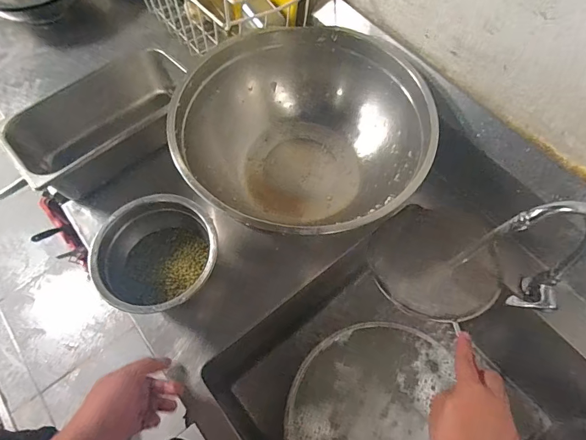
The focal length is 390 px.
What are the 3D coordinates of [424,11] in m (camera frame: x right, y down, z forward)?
(0.197, -0.313, 0.585)

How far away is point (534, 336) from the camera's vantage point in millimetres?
827

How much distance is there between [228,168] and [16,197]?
49.48 inches

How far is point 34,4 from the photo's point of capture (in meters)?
0.794

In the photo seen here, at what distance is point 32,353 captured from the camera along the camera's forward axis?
1300mm

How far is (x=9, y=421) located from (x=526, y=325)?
4.914ft

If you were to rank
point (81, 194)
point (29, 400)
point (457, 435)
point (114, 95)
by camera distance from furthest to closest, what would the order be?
point (29, 400) → point (114, 95) → point (81, 194) → point (457, 435)

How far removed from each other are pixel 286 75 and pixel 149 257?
370mm

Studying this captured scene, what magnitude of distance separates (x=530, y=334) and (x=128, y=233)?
82.3 cm

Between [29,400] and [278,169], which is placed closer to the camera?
[278,169]

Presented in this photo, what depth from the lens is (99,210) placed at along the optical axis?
2.152 feet

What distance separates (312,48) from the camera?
0.643 m

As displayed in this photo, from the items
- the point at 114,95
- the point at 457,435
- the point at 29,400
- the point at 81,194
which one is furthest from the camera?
the point at 29,400

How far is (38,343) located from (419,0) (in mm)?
1487

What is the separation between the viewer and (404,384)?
648 mm

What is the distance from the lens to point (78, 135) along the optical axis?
0.693m

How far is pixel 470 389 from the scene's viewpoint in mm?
445

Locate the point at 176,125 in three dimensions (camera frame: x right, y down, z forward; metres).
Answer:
(-0.169, -0.137, 0.567)

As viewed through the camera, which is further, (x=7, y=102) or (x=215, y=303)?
(x=7, y=102)

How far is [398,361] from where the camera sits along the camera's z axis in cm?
66.0

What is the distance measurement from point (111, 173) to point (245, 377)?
45.7 cm

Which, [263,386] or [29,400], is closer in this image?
[263,386]

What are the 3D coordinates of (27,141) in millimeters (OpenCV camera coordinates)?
(-422, -124, 620)
